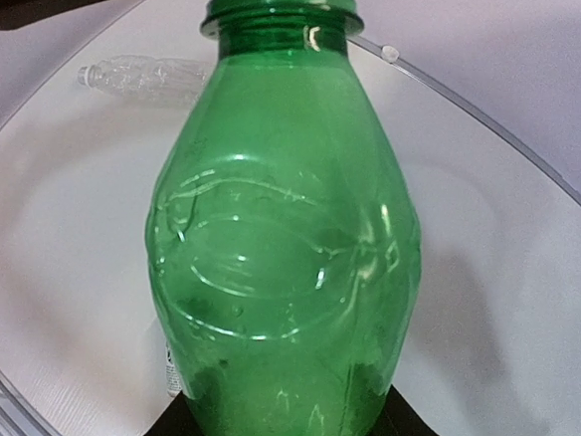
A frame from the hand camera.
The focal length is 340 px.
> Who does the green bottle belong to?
I can't tell from the photo who owns the green bottle.
> Is the white cap @ 390,53 more distant from the camera than 10 inches? (yes/no)
Yes
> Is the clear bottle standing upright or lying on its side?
The clear bottle is lying on its side.
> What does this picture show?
A green plastic bottle is seen close up in front of a pale surface, with a clear plastic bottle lying behind it and part of a barcode label visible lower down.
> Tell me the distance from the viewpoint to the spot at pixel 438,139.
Around 18.2 inches
